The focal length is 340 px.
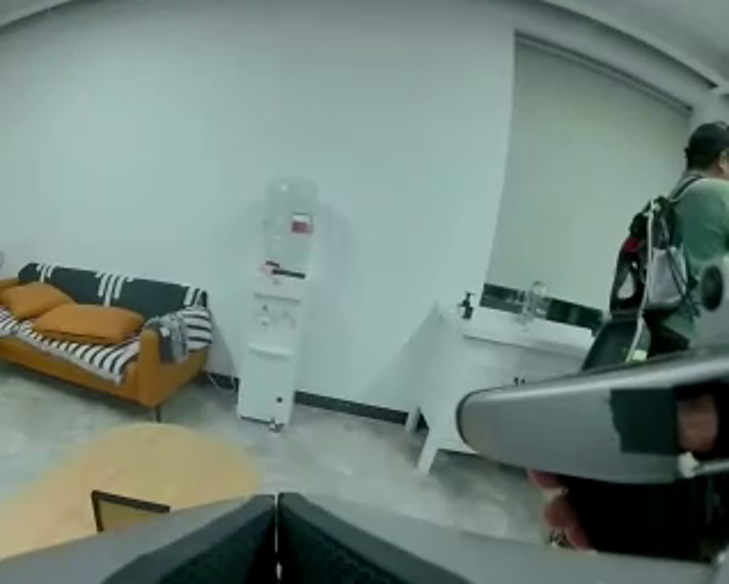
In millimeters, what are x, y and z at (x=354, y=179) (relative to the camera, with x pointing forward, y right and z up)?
(1873, -43, 607)

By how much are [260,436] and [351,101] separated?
6.060 feet

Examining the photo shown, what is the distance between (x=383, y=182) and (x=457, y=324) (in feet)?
2.77

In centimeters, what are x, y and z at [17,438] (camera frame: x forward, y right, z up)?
(95.1, -150.1, -62.7)

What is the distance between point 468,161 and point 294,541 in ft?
6.78

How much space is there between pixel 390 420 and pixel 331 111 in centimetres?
181.7

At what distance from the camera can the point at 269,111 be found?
1.80m

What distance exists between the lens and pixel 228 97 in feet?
5.80

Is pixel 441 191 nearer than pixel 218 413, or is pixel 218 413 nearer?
pixel 218 413

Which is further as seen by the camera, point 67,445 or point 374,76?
point 374,76

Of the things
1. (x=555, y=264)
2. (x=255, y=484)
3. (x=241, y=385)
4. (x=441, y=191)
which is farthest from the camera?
(x=555, y=264)

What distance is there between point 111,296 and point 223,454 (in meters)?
1.60

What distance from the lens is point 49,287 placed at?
1.62 metres

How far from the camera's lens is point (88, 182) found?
1.75 metres

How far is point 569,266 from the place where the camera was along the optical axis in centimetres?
218.2

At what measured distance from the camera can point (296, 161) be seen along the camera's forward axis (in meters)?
1.84

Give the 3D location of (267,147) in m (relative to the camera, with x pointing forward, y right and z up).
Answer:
(1.822, -0.508, 0.814)

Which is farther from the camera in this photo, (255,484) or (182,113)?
(182,113)

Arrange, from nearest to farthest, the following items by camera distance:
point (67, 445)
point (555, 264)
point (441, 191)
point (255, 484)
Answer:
point (255, 484), point (67, 445), point (441, 191), point (555, 264)

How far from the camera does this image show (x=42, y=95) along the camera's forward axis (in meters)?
1.63

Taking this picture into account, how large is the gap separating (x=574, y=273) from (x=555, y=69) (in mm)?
1295

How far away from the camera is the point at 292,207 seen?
1629 millimetres

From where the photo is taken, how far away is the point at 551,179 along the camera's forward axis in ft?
6.91
